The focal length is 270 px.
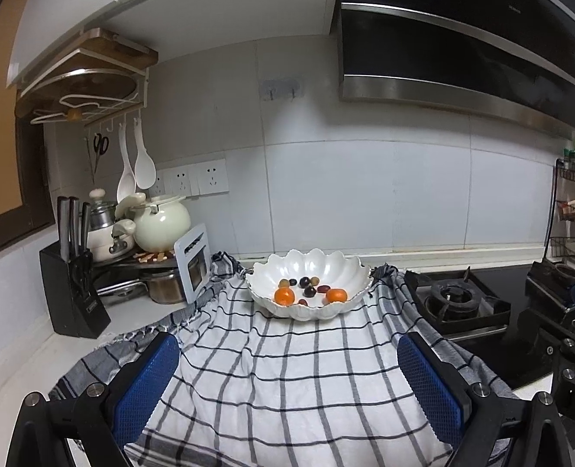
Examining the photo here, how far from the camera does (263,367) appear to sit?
0.40 meters

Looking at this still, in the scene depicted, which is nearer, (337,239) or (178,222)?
(178,222)

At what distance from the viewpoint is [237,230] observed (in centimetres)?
74.3

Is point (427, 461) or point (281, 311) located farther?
point (281, 311)

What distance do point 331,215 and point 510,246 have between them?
0.66 metres

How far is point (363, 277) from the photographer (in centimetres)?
59.8

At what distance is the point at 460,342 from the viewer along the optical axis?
0.39 m

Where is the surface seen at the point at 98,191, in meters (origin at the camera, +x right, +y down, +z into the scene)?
(-0.515, -0.126, 0.590)

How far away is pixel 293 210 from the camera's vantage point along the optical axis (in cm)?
71.7

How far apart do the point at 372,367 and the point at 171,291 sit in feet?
1.63

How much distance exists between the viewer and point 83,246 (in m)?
0.47

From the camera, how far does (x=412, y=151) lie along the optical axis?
2.104 ft

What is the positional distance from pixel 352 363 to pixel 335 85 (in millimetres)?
639

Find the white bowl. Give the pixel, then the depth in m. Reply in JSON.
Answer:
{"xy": [347, 266], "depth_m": 0.664}

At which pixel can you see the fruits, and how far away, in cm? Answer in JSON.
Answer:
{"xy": [311, 290], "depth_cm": 59.9}

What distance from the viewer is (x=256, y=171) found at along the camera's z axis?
690 mm

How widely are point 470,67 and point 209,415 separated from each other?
0.88 m

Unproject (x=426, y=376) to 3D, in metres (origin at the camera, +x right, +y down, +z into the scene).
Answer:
(0.051, 0.051, 0.077)

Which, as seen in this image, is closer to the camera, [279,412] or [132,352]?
[279,412]
